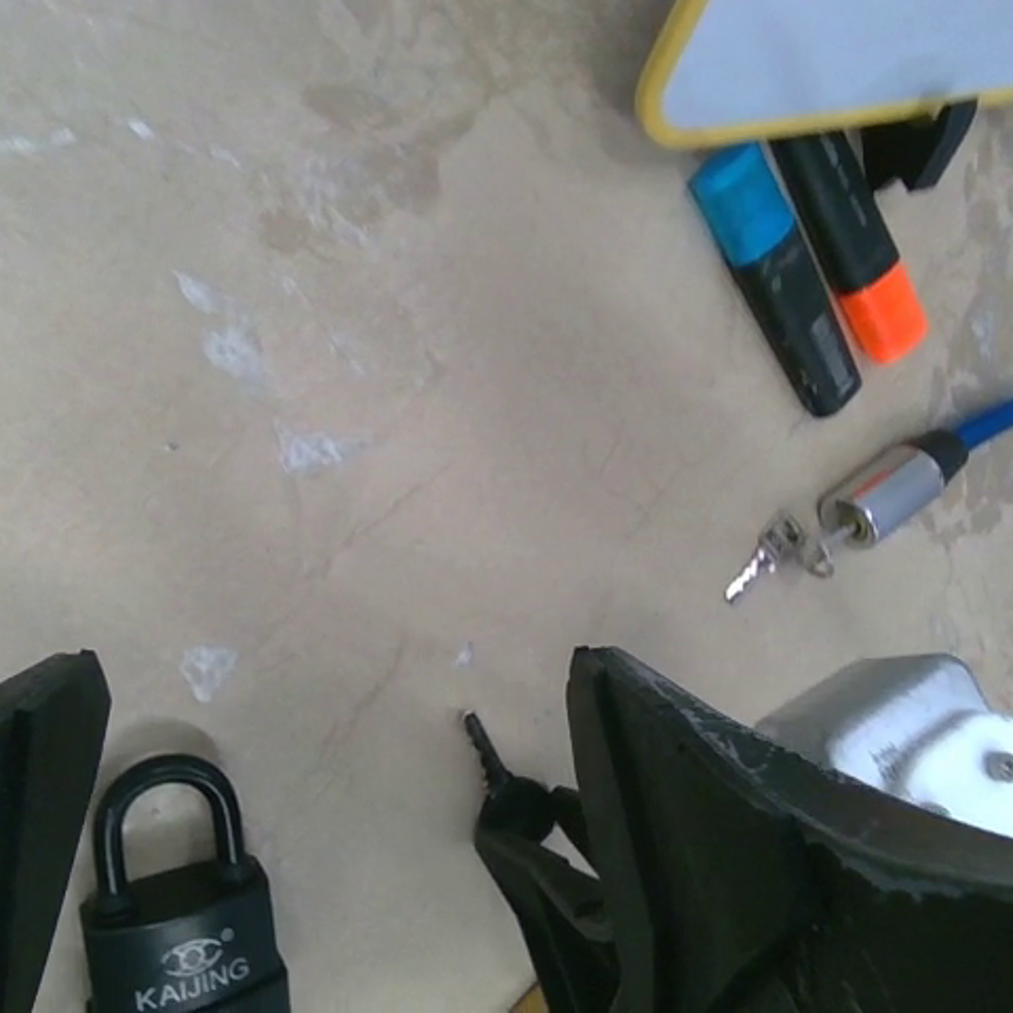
Query: If the image were rotated by four quarter turns, would the black KAIJING padlock sit on the left or right? Answer in JSON.
Result: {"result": "left"}
Query: Of the two sideways gaps around the black KAIJING padlock, is the gap to the left border the larger one? Answer in JSON.
Result: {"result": "no"}
